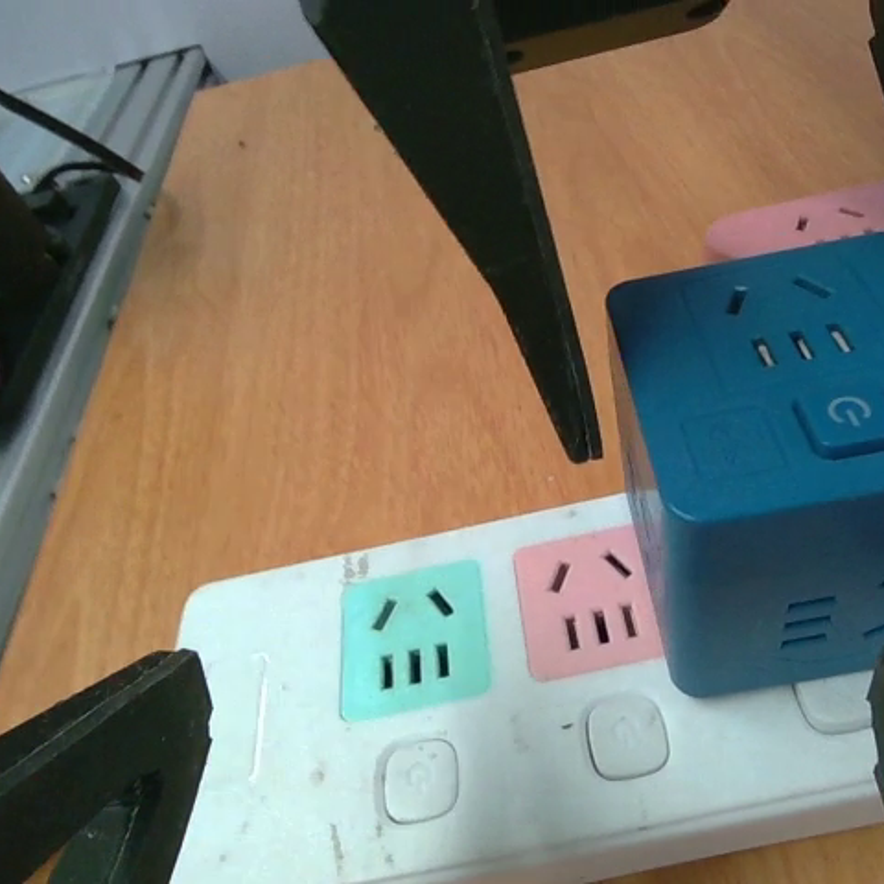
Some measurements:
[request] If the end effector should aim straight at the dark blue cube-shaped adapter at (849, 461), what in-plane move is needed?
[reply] Go 4.4 cm to the right and 2.5 cm up.
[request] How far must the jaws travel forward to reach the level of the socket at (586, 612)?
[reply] Something like 5.6 cm.
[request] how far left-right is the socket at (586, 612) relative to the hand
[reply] 1.1 cm to the right, more or less.
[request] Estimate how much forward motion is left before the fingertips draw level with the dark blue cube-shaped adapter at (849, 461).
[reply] Approx. 1.9 cm.
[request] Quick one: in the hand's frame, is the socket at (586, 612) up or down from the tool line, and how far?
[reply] For the arm to point straight at the socket at (586, 612), its up/down shift in the gripper's own frame is 3.2 cm down.
